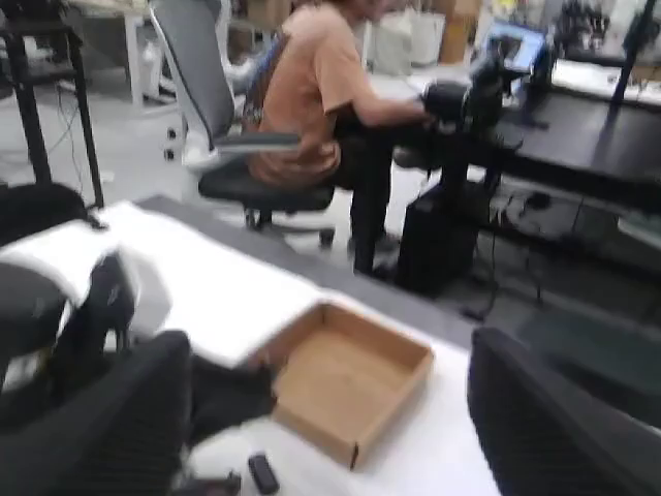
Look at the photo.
Give me the depth of the box located at x=346, y=377. In mm, please.
554 mm.
Range to the surface at x=143, y=289? In mm, please.
266 mm.
i need the depth for the surface at x=291, y=283
In mm, please.
704 mm.
Could you estimate how far the surface at x=576, y=73 is from the camera? In mm, please.
2228 mm.
depth of the surface at x=610, y=186
In mm, please.
1183 mm.
